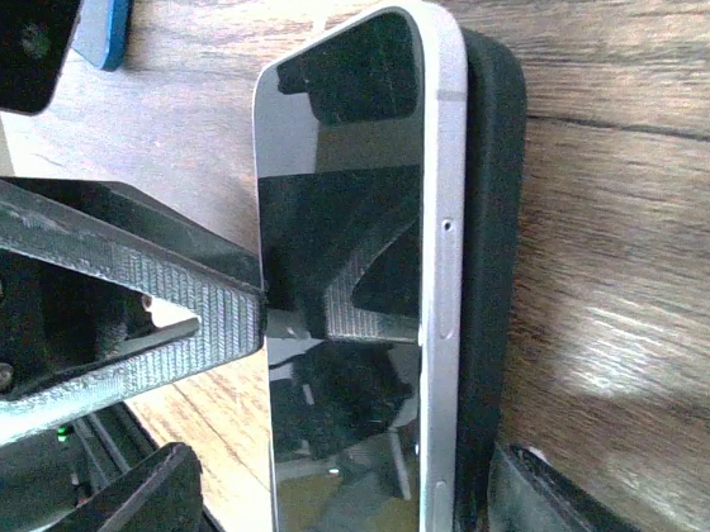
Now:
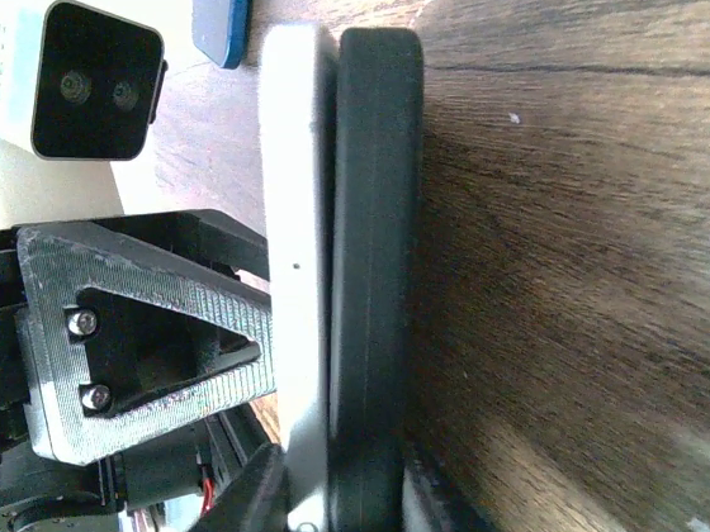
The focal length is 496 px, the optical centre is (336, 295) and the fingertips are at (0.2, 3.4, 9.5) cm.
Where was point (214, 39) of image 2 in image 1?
[90, 39]
